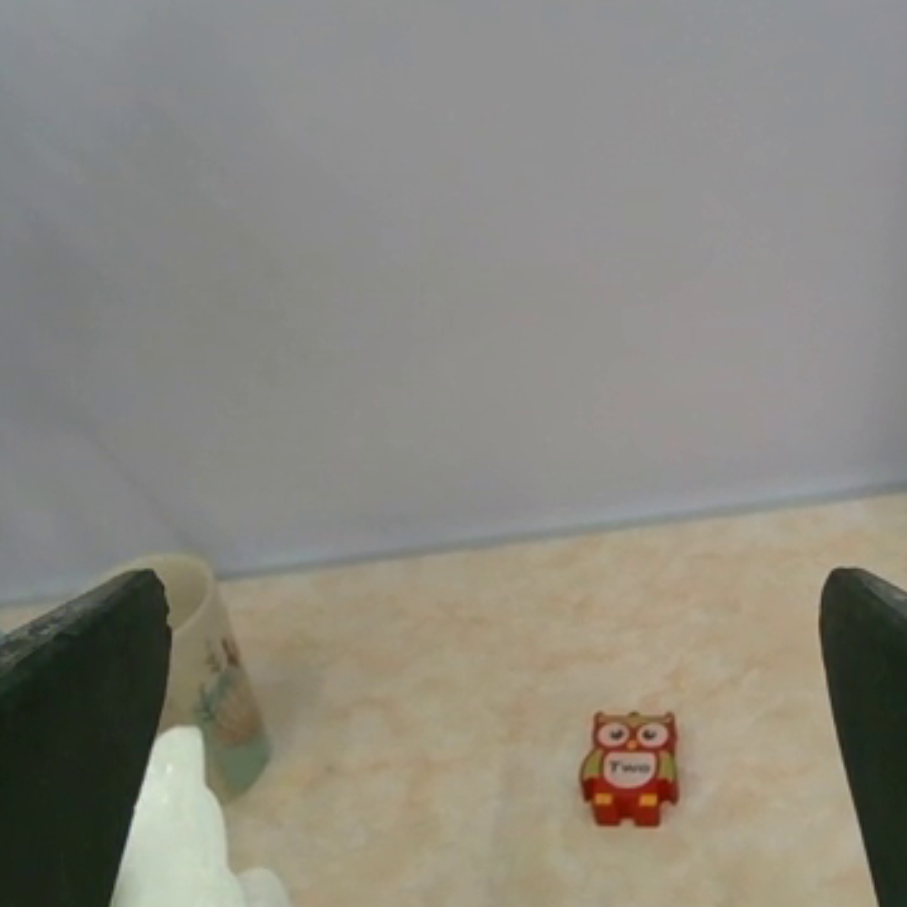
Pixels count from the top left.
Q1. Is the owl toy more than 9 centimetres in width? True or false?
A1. false

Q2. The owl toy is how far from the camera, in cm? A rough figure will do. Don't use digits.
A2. sixty-two centimetres

